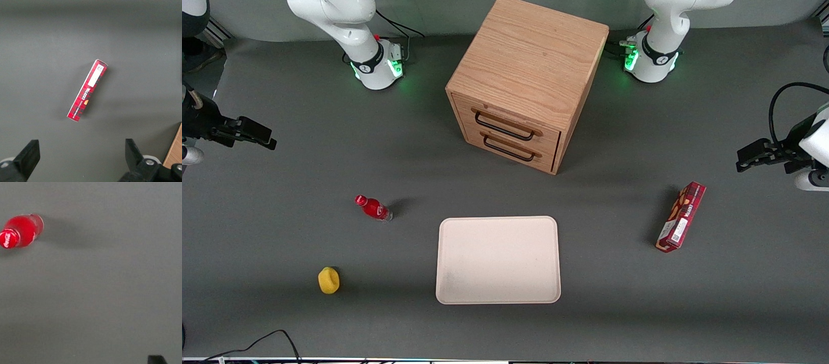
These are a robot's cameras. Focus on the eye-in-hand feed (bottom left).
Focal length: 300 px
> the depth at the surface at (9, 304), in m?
0.635 m
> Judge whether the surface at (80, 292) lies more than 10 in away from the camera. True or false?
True
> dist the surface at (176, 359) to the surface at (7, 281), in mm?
409 mm
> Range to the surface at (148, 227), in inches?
24.0 in
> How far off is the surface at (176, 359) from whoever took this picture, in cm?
69.1 cm
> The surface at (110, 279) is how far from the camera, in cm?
63.3 cm
